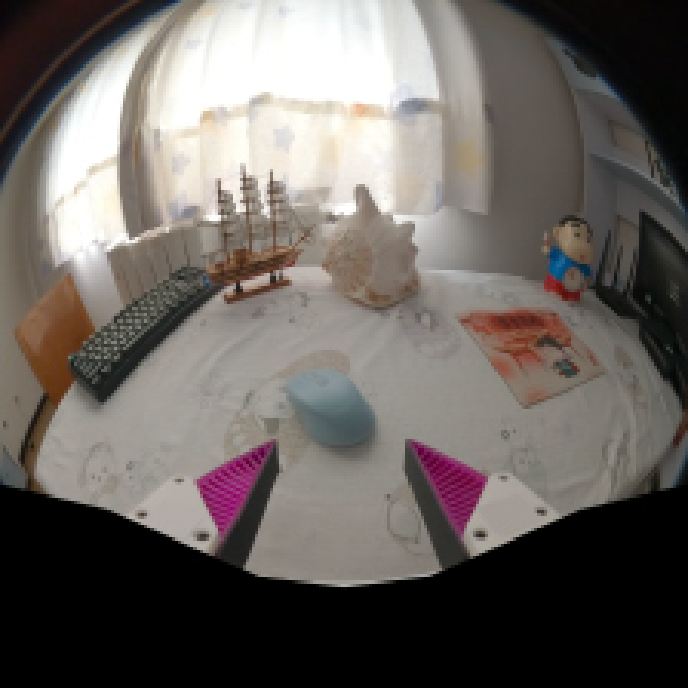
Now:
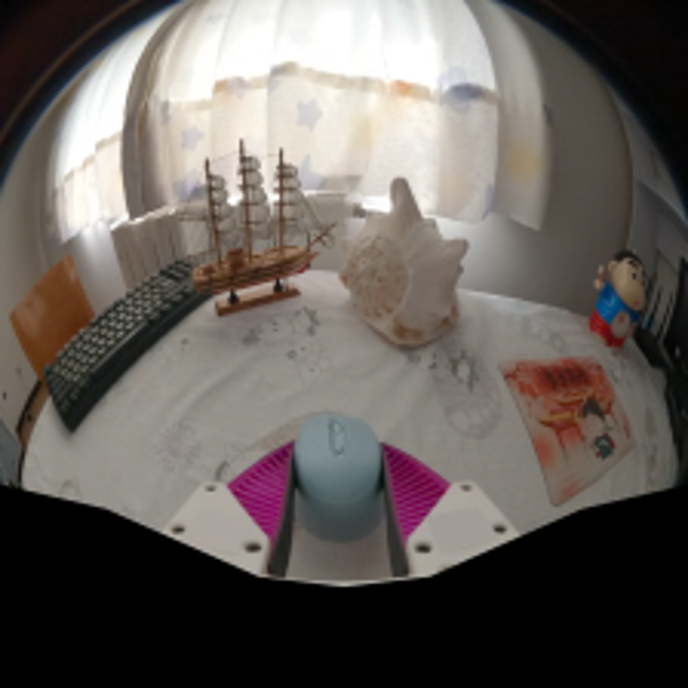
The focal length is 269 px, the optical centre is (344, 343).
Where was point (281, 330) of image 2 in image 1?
[280, 306]
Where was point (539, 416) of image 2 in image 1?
[494, 345]
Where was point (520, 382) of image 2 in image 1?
[474, 324]
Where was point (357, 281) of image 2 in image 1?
[336, 265]
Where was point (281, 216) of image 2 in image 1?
[274, 221]
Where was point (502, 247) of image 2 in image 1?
[457, 234]
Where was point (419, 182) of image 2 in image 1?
[379, 188]
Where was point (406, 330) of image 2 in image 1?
[377, 295]
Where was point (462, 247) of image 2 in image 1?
[410, 227]
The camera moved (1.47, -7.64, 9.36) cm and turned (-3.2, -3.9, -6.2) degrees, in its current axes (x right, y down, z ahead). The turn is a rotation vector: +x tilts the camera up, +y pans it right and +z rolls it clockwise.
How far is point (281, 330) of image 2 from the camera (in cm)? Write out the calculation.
Match in image 1: (280, 306)
Lens distortion: small
With the camera's turn undone = (280, 306) rotated by (3.2, 3.9, 6.2) degrees = (304, 285)
Disparity in y = 285 - 330 = -45 px
Pixels from centre = 285 - 343 = -58 px
Depth = (focal length * move down - pixels from centre * move ahead) / disparity = (269 * (-7.64) - (-58) * 9.36) / (-45) = (-2055.16 - (-542.88)) / (-45) = -1512.28 / (-45) = 33.6 cm
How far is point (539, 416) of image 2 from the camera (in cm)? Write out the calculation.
Match in image 1: (494, 345)
Lens distortion: too large to triangulate
Depth: about 24.5 cm
